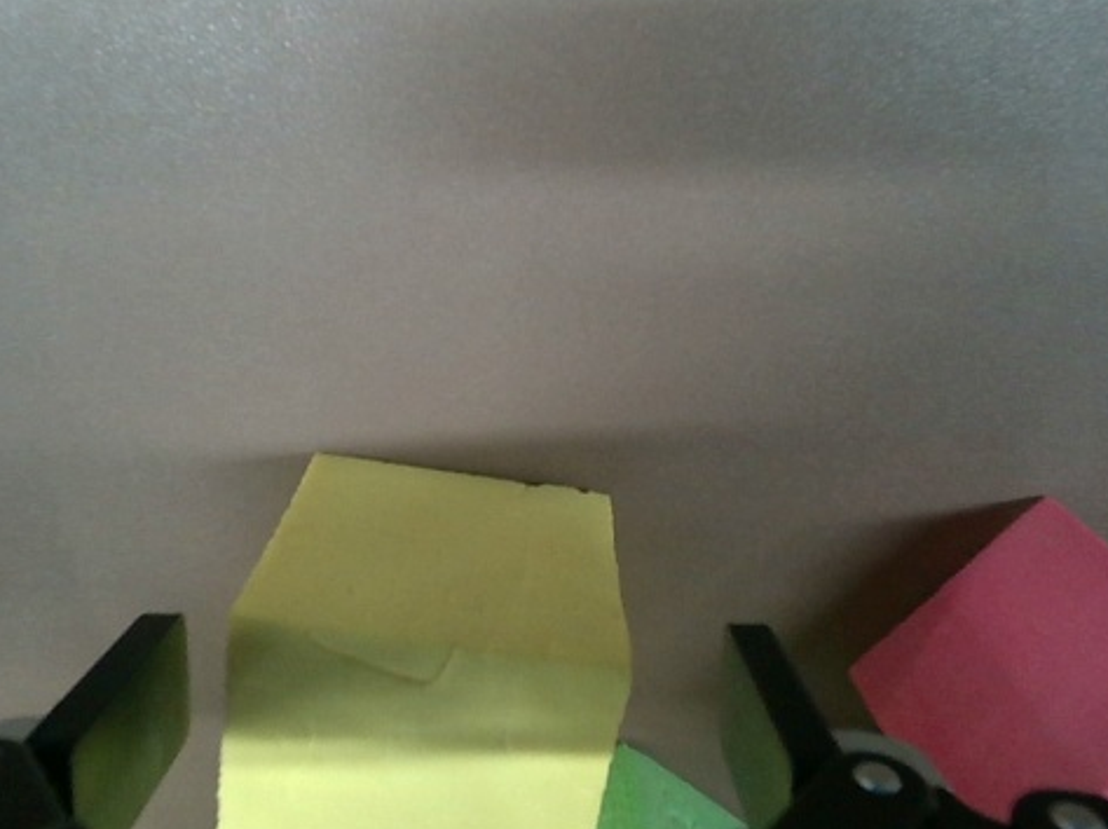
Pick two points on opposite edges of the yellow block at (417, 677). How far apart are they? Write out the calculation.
Real size: about 6.2 cm
Opposite edges: (229, 663), (628, 694)
Size in the image = sqrt((628 - 229)^2 + (694 - 663)^2) = 400 px
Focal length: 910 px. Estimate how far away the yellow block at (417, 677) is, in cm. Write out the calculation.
Depth = focal length * real size / size in the image = 910 * 6.2 / 400 = 14.1 cm
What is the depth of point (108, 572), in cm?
20.4
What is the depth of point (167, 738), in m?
0.143
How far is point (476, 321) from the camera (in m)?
0.186
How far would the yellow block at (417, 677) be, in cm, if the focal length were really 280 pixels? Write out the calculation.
Depth = focal length * real size / size in the image = 280 * 6.2 / 400 = 4.3 cm
